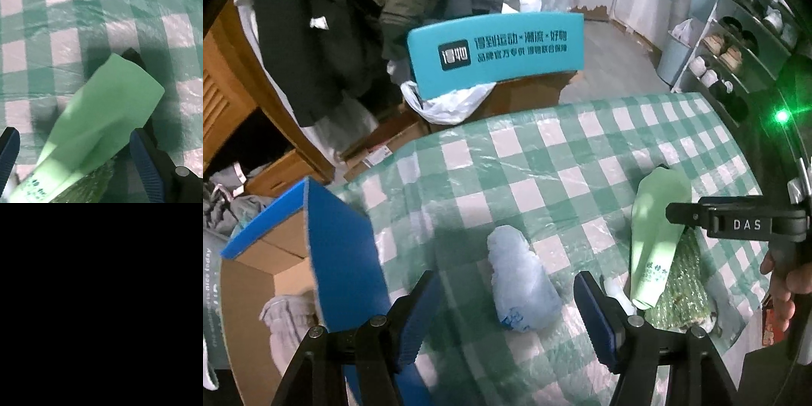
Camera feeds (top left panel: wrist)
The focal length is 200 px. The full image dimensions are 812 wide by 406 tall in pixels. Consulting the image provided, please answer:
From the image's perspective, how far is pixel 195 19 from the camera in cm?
18.3

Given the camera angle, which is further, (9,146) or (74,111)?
(74,111)

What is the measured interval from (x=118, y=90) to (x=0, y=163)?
0.10m

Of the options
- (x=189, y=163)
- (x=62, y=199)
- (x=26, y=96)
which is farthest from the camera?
(x=26, y=96)

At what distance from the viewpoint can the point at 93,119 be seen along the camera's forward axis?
160mm

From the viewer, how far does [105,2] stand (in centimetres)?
19.1

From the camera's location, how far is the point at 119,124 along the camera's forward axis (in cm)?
15.0

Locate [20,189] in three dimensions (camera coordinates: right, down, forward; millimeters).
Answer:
(-69, 81, 155)

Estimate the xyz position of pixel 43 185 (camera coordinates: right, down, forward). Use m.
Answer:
(-0.046, 0.071, 0.150)

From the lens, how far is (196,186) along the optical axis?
7.0 centimetres

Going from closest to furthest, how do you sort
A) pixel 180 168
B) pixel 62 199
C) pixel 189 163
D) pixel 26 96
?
pixel 180 168
pixel 62 199
pixel 189 163
pixel 26 96

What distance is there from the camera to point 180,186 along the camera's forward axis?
72 mm

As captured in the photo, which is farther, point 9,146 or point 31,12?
point 31,12

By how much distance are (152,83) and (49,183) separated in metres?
0.11

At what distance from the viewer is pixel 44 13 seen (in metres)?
0.20

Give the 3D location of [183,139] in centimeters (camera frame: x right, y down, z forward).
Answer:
(8.0, 3.8, 18.1)

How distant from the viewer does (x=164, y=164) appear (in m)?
0.09

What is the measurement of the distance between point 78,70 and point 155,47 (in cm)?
8.1

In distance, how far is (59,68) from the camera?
19.7 cm

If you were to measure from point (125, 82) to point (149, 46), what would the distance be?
0.202 feet

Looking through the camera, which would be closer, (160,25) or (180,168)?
(180,168)

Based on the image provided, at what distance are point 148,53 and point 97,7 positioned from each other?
0.07m

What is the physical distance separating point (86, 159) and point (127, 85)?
6.6 centimetres
